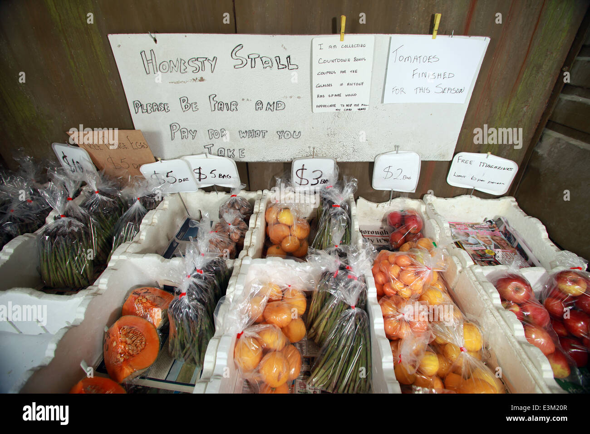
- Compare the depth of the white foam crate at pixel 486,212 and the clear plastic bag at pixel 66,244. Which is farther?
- the white foam crate
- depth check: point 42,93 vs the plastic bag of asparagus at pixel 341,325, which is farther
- point 42,93
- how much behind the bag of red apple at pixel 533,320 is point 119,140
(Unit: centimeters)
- 19.4 cm
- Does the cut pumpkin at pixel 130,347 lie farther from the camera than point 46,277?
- no
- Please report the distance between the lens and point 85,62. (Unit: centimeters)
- 75.4 cm
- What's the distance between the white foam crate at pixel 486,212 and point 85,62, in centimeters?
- 112.8 cm
